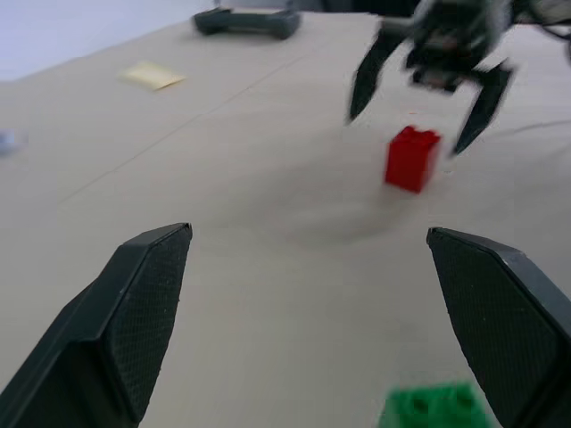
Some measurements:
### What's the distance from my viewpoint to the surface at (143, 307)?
0.067 meters or so.

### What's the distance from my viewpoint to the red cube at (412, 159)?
0.276 meters or so.

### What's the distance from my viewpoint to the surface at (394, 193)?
0.289 meters or so.

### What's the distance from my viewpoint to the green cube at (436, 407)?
0.122 meters or so.

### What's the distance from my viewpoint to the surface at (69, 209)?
0.319 meters or so.

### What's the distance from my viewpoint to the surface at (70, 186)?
0.349 meters or so.

